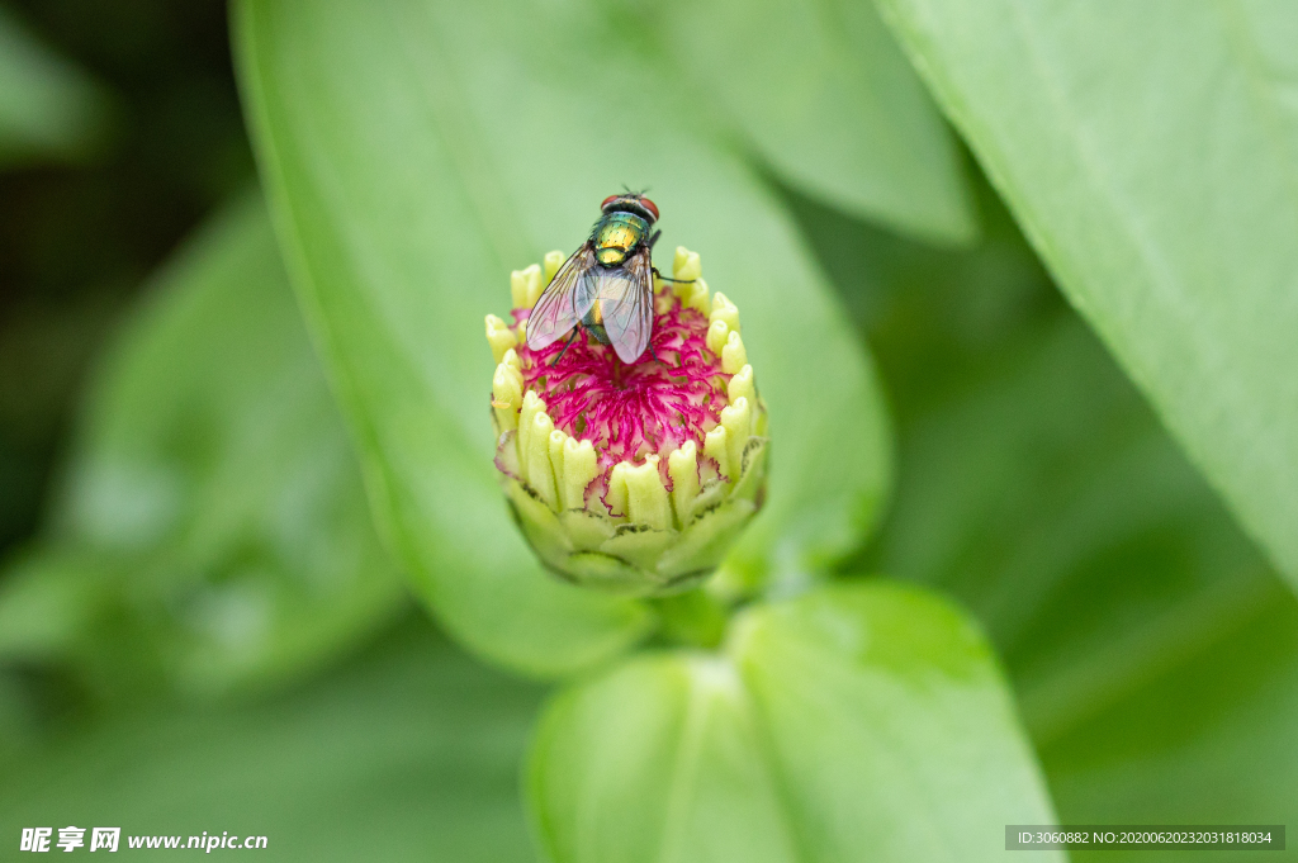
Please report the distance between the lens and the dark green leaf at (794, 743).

3.9 inches

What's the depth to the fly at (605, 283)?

3.3 inches

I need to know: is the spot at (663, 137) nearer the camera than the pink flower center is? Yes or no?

no

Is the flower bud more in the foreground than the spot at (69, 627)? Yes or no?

yes

